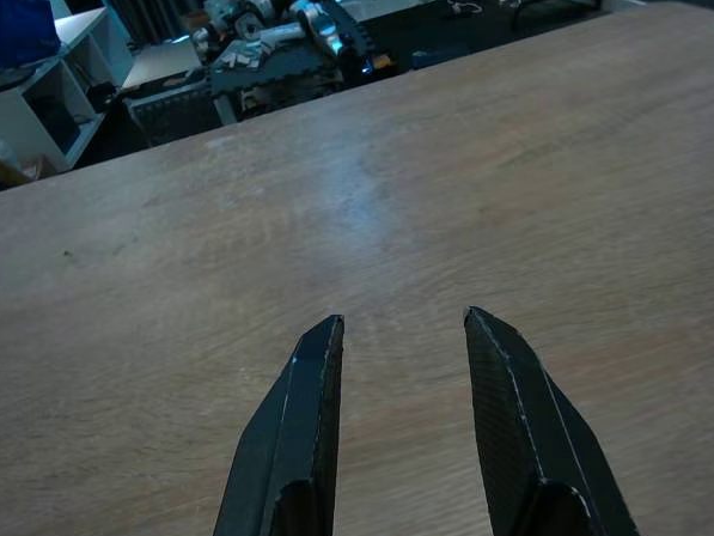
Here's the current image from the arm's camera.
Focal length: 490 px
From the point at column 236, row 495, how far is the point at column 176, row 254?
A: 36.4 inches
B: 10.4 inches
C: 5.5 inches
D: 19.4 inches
B
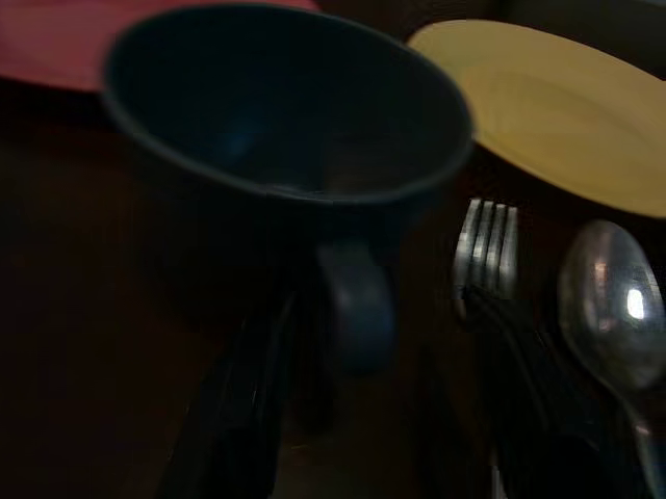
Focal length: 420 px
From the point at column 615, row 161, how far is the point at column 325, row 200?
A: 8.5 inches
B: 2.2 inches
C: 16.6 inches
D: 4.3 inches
A
